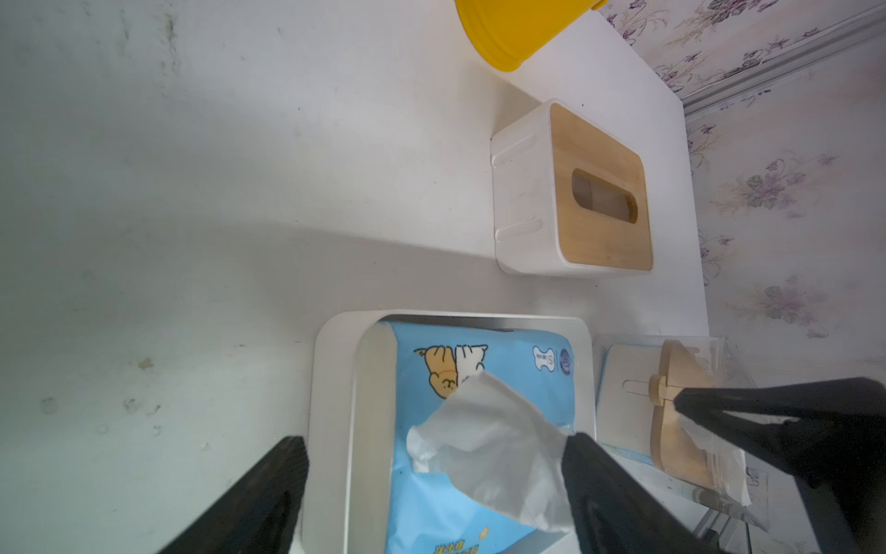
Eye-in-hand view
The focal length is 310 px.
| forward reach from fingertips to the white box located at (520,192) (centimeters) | 17.9 |
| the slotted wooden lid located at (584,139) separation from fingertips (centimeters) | 25.1 |
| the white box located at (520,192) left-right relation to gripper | right |
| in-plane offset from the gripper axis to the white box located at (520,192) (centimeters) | right: 6.4, up: 3.1 |
